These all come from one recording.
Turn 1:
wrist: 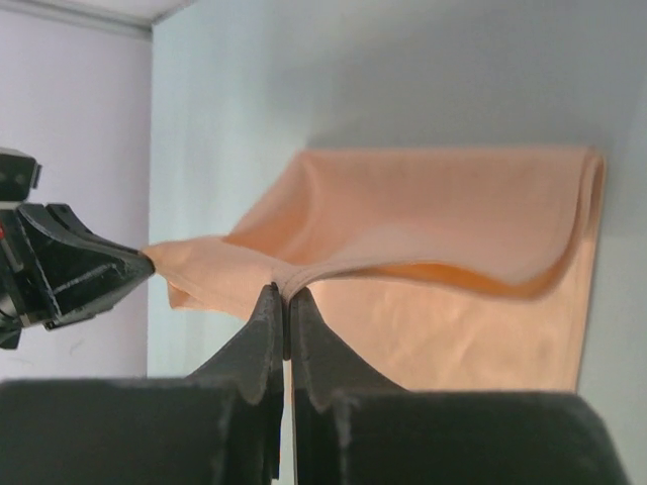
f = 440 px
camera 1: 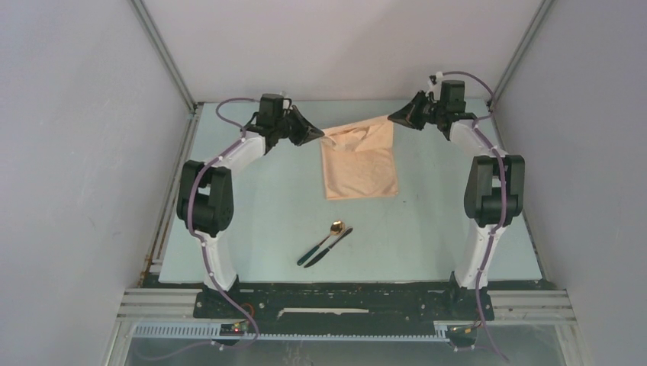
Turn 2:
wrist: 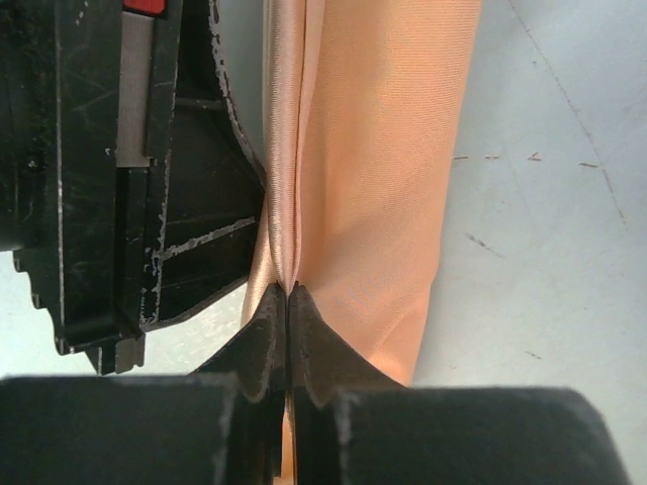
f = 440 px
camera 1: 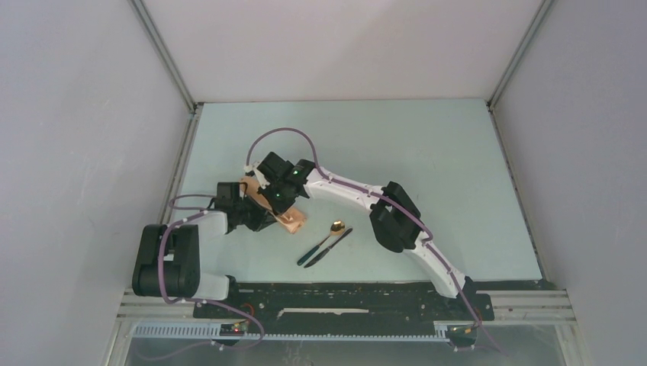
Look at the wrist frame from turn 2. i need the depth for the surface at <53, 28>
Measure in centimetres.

approximately 6.6 cm

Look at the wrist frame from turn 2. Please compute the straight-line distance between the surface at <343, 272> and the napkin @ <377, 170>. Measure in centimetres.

approximately 3.9 cm

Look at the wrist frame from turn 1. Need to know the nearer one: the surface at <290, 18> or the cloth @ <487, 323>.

the cloth @ <487, 323>

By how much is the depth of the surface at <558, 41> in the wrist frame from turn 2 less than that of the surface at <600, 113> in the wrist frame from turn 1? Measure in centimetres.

7.0 cm

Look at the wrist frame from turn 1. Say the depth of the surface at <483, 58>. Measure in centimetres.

approximately 27.1 cm

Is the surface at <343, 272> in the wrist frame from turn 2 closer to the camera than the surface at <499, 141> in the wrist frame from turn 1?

yes

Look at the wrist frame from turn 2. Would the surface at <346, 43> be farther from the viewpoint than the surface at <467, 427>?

yes

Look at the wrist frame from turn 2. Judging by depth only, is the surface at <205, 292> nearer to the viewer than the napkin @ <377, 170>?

yes

